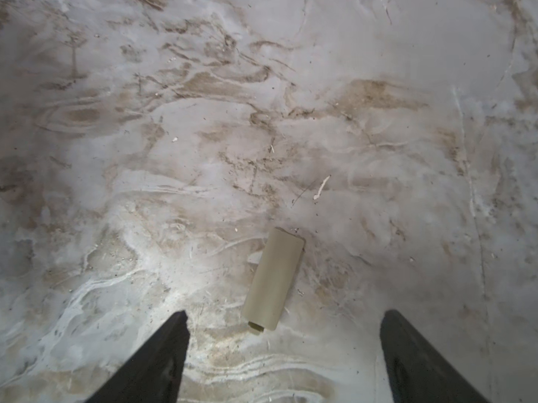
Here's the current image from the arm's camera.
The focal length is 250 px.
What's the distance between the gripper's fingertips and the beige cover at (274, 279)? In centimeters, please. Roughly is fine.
7 centimeters.

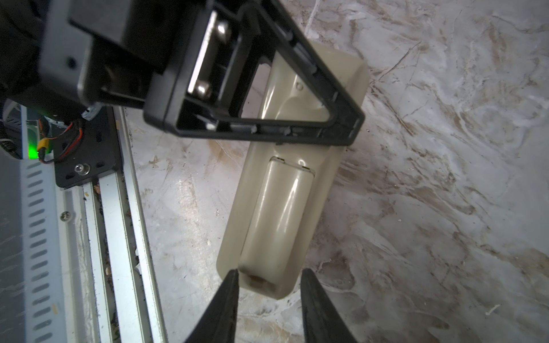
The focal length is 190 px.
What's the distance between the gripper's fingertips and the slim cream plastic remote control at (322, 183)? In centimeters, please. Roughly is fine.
5 centimeters.

